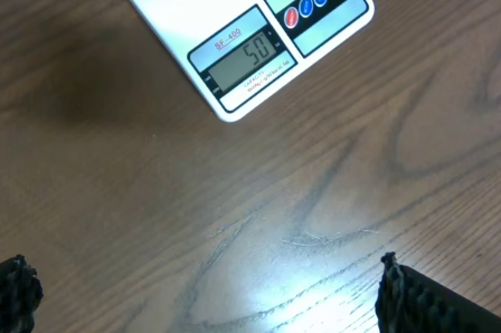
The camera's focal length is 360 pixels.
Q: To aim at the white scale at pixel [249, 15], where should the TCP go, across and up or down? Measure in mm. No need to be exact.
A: Move 29 mm right and 48 mm up.
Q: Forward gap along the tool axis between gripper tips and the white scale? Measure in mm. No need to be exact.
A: The white scale: 221 mm.
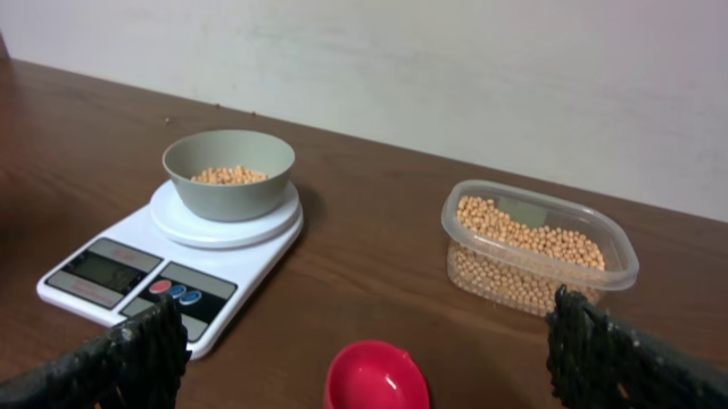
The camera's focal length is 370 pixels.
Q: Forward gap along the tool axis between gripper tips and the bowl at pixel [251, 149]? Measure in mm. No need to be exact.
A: The bowl at pixel [251, 149]: 313 mm.
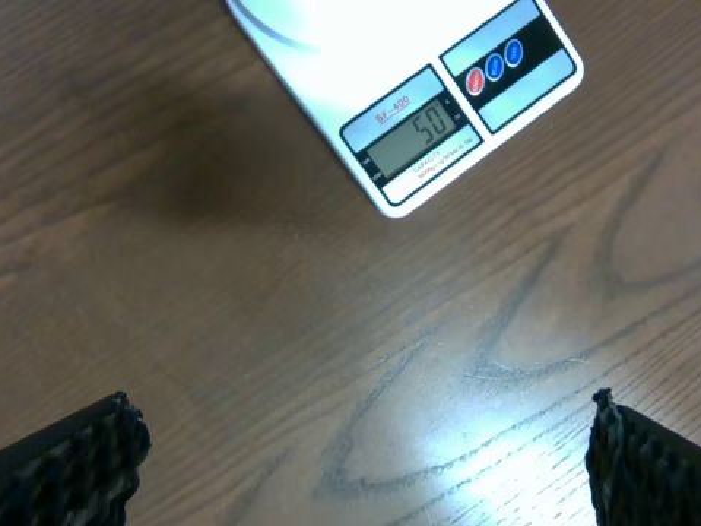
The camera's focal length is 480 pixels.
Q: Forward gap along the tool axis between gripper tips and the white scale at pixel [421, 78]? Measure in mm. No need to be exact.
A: The white scale: 220 mm.
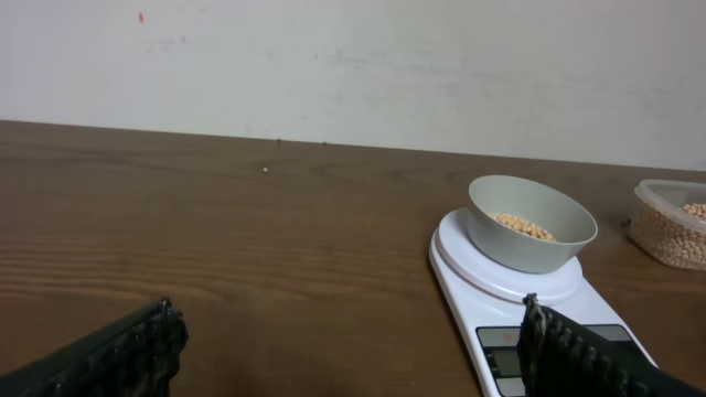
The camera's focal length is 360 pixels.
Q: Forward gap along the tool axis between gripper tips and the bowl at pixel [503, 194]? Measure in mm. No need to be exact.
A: The bowl at pixel [503, 194]: 286 mm.
